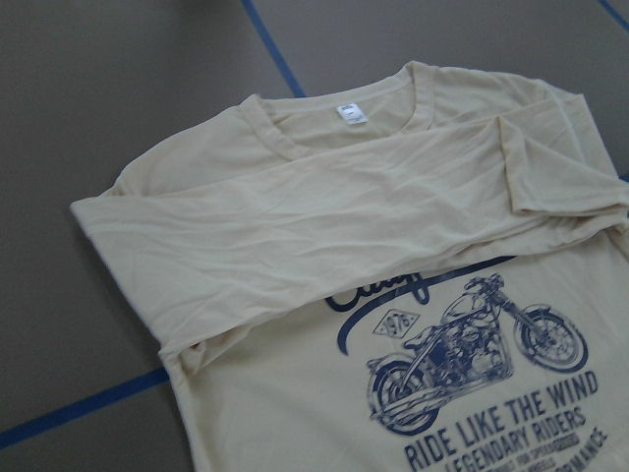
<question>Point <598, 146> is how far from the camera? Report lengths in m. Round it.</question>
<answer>It's 0.43 metres away.</answer>
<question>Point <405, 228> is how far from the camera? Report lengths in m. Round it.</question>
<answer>It's 0.37 metres away.</answer>
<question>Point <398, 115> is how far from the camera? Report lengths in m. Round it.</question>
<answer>It's 0.43 metres away.</answer>
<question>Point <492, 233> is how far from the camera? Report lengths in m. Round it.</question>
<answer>It's 0.37 metres away.</answer>
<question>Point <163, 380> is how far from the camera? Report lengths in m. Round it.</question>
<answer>It's 0.31 metres away.</answer>
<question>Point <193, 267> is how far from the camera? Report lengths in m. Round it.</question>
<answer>It's 0.34 metres away.</answer>
